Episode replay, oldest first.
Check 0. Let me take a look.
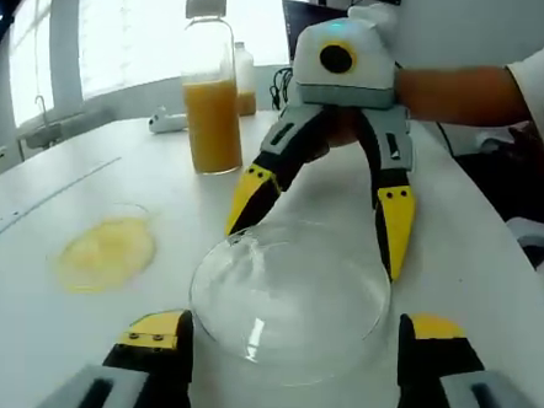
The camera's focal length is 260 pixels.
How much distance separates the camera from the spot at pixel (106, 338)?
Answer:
Around 4.5 inches
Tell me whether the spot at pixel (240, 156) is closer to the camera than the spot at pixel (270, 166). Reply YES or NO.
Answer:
NO
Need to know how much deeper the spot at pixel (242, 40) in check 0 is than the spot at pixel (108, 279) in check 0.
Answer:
Around 36.9 inches
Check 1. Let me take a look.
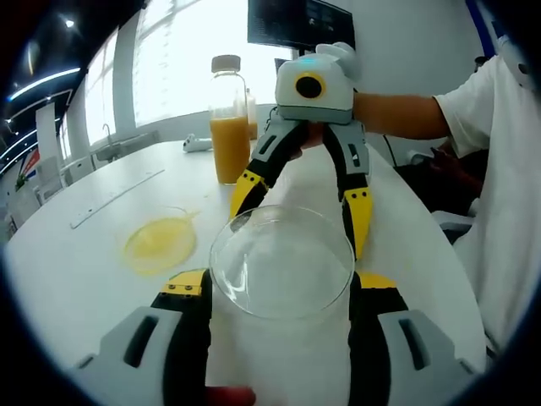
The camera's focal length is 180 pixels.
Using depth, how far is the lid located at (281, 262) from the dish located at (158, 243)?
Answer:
Around 5.7 inches
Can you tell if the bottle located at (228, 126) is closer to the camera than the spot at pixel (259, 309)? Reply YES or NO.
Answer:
NO
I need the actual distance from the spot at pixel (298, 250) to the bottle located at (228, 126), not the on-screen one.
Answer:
Around 8.5 inches
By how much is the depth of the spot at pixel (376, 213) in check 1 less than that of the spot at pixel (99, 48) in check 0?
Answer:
44.1 inches
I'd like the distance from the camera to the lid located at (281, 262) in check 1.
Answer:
Around 5.8 inches
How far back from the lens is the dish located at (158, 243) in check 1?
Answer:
Around 6.8 inches
